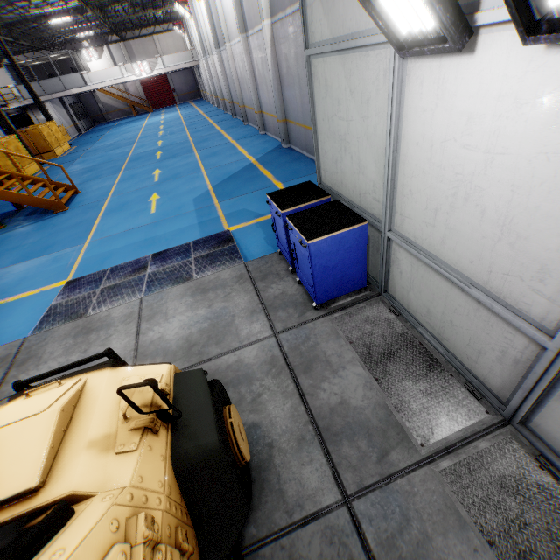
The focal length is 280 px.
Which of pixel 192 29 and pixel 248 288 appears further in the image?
pixel 192 29

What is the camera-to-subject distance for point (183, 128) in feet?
72.9

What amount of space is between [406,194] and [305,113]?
8119 mm

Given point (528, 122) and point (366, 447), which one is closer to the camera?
point (528, 122)

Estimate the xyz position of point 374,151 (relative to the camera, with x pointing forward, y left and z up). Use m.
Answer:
(3.21, -1.09, 1.47)

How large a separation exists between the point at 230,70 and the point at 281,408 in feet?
69.7

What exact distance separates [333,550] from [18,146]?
25706mm

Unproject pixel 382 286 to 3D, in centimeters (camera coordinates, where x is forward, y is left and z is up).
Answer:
(400, -147, -9)

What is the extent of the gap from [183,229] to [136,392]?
6605 mm

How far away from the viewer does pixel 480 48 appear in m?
1.80

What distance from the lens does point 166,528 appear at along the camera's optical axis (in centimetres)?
142

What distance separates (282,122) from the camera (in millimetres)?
11547

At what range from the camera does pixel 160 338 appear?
14.0 feet

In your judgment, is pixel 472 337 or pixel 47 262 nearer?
pixel 472 337

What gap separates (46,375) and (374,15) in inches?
153

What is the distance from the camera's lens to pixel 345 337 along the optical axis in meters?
3.66

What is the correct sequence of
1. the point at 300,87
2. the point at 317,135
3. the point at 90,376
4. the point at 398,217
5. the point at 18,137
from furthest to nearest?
the point at 18,137 → the point at 300,87 → the point at 317,135 → the point at 398,217 → the point at 90,376

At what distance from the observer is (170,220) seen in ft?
27.2

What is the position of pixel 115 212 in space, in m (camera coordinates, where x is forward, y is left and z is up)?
(9.72, 5.69, 2.35)

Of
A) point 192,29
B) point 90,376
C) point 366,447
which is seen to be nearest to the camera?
point 90,376

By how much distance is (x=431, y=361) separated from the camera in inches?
125

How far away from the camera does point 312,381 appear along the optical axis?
3268 mm

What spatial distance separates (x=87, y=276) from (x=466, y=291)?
7363mm
